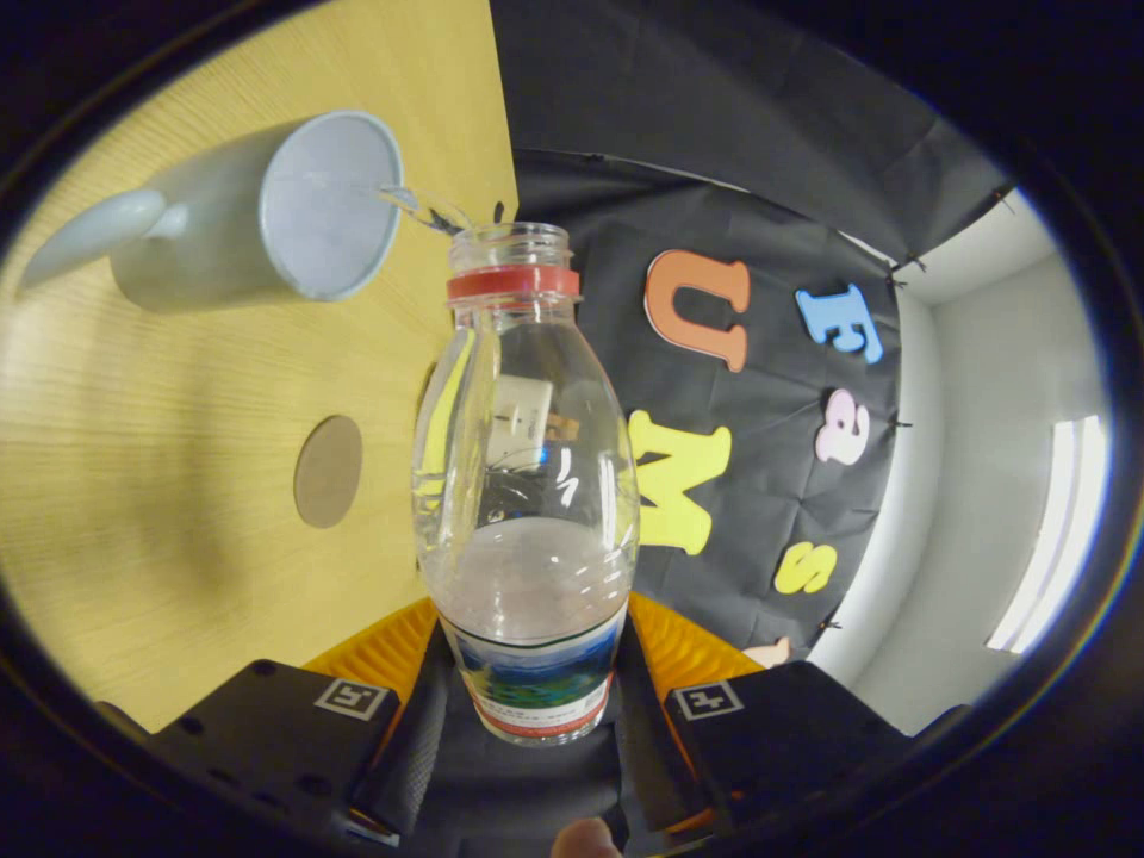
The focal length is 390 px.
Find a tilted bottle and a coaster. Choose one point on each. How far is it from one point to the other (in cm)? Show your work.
Tilted bottle: at (524, 477), depth ≈ 8.5 cm
Coaster: at (328, 470), depth ≈ 34.4 cm
Gap in the image plane ≈ 19.9 cm
Depth gap = 34.4 − 8.5 = 25.9 cm
Straight-line distance = √(gap in the image plane² + depth gap²) = √(19.9² + 25.9²) = 32.7 cm
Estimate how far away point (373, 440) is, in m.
0.430
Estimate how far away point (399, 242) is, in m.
0.377
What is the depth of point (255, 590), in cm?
24.0
